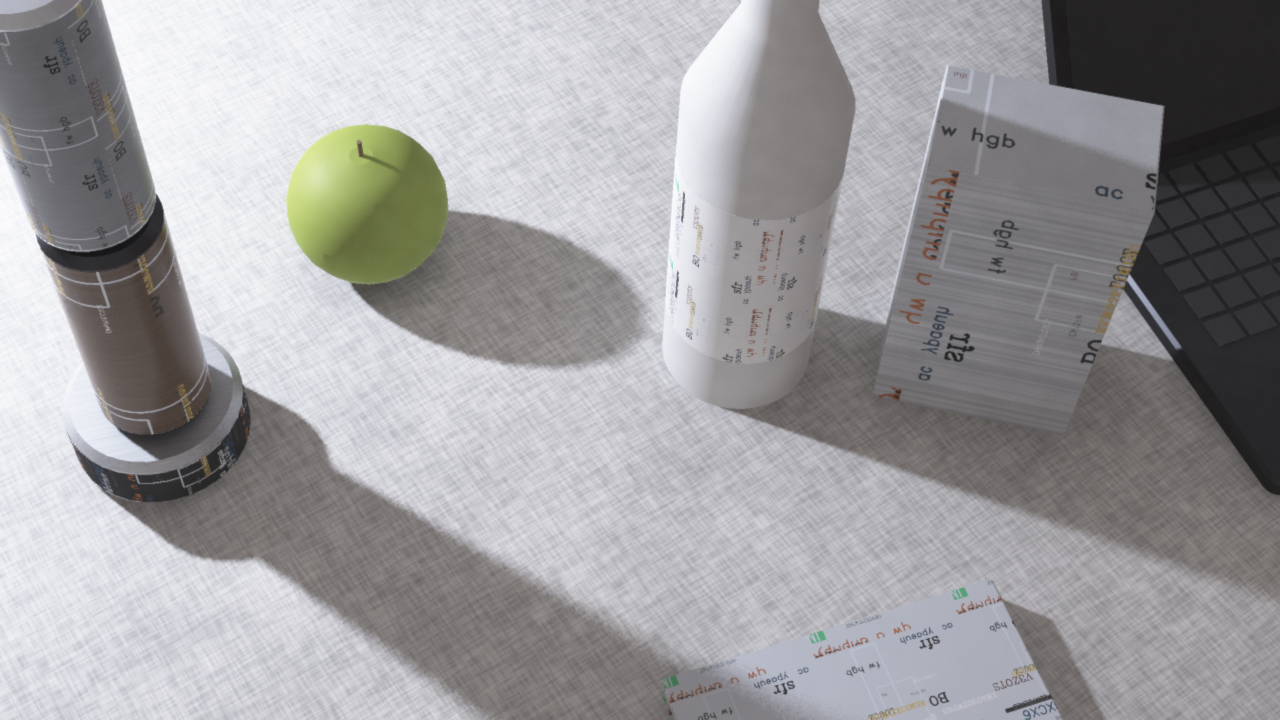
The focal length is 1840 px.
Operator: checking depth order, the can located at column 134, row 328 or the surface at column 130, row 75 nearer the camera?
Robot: the can located at column 134, row 328
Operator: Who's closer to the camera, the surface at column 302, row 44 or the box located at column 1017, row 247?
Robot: the box located at column 1017, row 247
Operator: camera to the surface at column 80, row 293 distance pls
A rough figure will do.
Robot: 30 in
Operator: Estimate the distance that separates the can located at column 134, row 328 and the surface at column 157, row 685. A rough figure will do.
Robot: 6 in
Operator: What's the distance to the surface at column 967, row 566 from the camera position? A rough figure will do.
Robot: 35 in
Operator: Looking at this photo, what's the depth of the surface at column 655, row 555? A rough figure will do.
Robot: 35 in
